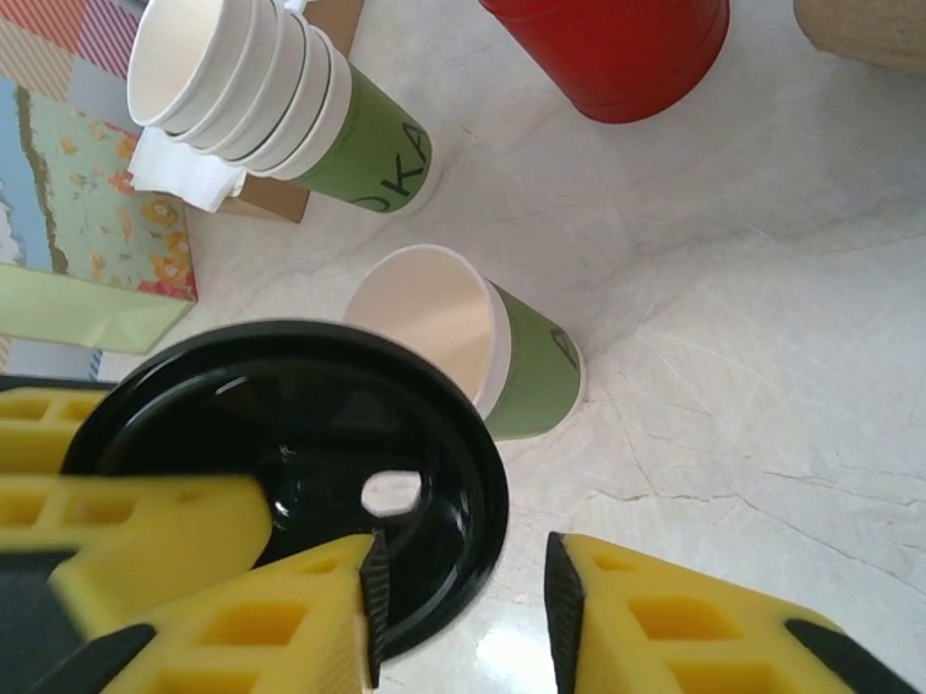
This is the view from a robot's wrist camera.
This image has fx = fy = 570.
From the camera's view, a person staring at the red cup hears 'look at the black lid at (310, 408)'. Which way do they turn, left or right?

left

After a quarter turn to the right, which edge would the black lid be closer to, the bottom or top?

top

To touch the red cup, would the camera have to travel farther than the black lid is from it?

yes

Adding atmospheric haze in post, where far objects fade toward gray, which of the red cup or the black lid would fade more toward gray?

the red cup

